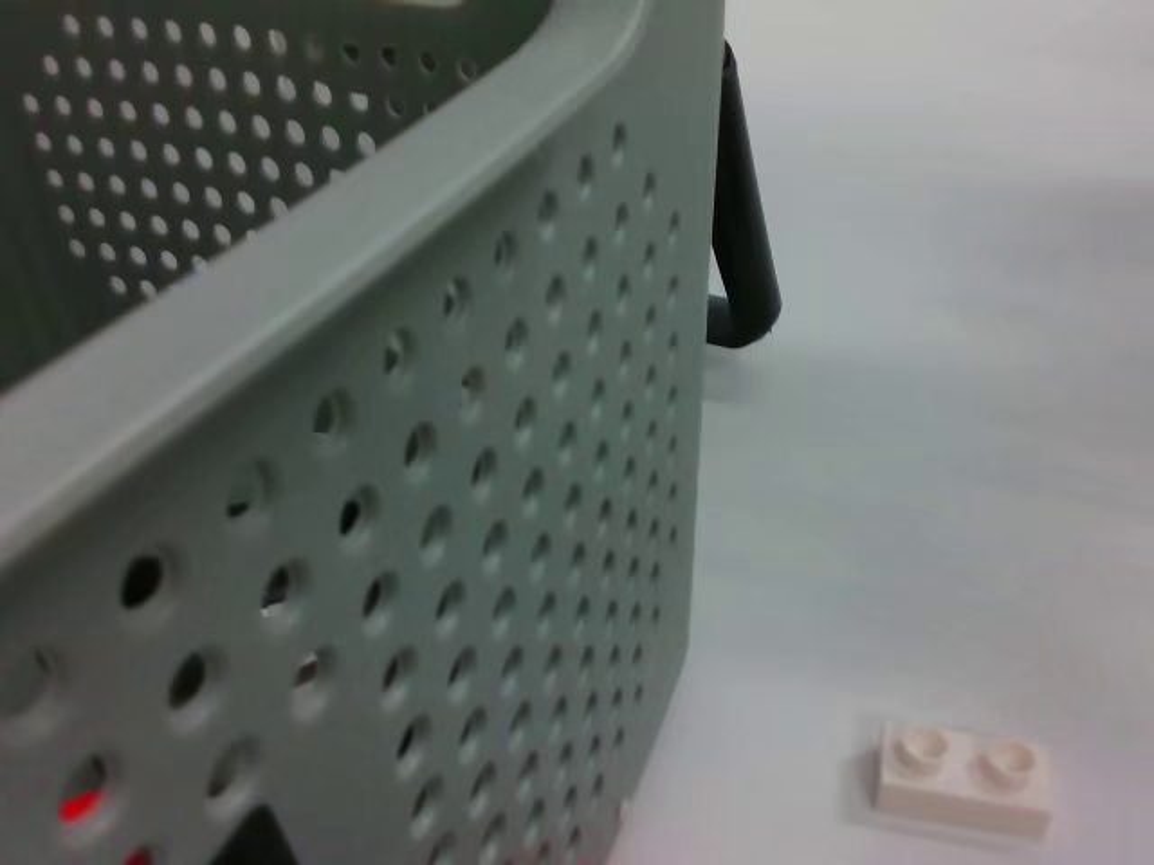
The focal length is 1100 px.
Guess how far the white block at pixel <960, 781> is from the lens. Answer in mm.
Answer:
It's 211 millimeters away.
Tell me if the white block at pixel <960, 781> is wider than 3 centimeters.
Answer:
Nope.
